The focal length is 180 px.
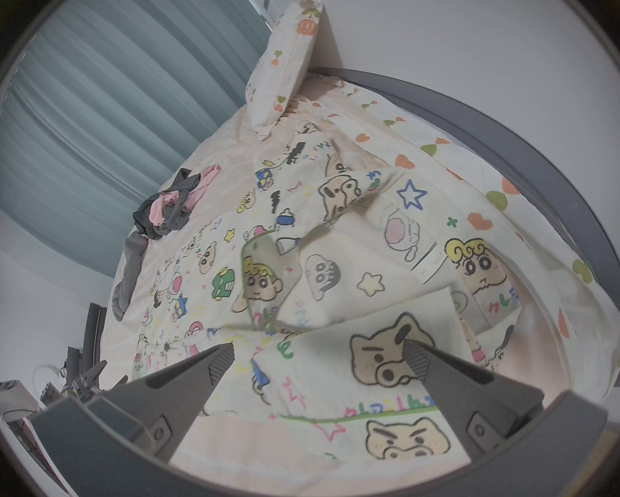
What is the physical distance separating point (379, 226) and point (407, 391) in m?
0.13

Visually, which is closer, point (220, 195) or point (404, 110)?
point (404, 110)

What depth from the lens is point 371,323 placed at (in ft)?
0.36

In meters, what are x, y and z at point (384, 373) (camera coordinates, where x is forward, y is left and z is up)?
(0.093, -0.047, -0.078)

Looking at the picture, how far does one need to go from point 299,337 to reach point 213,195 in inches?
15.87

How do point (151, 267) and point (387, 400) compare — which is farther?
point (151, 267)

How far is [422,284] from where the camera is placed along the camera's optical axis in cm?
11.7

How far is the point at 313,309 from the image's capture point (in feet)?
0.53

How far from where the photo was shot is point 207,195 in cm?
43.2

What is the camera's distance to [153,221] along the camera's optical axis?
44.8 centimetres

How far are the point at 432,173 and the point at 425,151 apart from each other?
0.05 meters

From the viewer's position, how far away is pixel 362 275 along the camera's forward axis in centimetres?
15.5

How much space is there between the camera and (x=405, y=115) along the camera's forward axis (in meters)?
0.24

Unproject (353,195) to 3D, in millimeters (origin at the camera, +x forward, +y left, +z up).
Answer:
(153, -38, 47)

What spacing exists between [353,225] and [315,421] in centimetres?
16.7

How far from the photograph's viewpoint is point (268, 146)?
0.39m

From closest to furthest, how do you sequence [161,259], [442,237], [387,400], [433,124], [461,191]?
1. [387,400]
2. [442,237]
3. [461,191]
4. [433,124]
5. [161,259]

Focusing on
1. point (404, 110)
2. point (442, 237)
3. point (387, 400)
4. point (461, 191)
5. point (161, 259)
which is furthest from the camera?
point (161, 259)

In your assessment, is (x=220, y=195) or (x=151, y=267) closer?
(x=220, y=195)

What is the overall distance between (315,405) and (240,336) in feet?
0.29

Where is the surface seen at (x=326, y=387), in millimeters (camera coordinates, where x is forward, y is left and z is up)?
(106, -11, -98)

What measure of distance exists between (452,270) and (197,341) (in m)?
0.26

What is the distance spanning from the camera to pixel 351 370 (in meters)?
0.10
